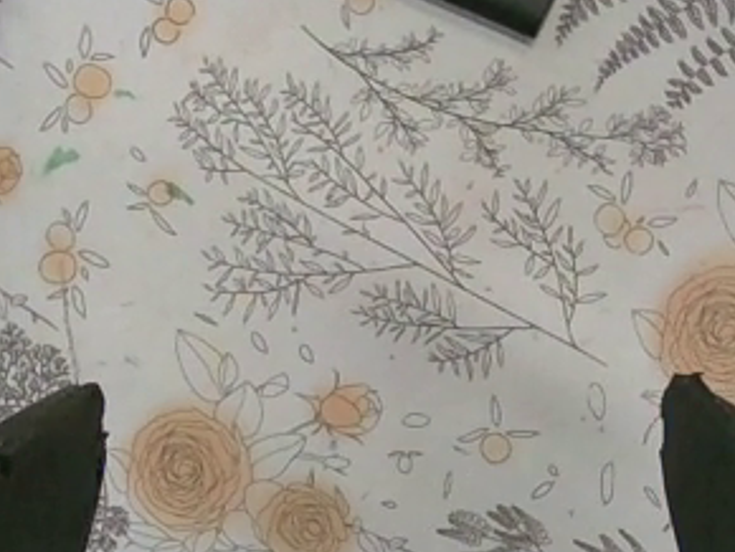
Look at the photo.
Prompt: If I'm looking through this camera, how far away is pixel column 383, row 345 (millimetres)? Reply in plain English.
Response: Maybe 308mm.

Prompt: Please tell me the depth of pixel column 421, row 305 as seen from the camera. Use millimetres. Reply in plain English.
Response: I'd say 306mm.

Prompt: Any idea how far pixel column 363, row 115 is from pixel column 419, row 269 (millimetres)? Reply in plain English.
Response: About 51mm apart.

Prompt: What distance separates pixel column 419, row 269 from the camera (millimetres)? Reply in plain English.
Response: It's 306mm away.

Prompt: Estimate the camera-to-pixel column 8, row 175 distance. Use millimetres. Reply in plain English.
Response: Around 328mm.

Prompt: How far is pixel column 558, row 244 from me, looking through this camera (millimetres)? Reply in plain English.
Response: That's 299mm.

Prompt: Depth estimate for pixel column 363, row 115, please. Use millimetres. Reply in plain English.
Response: It's roughly 309mm from the lens.

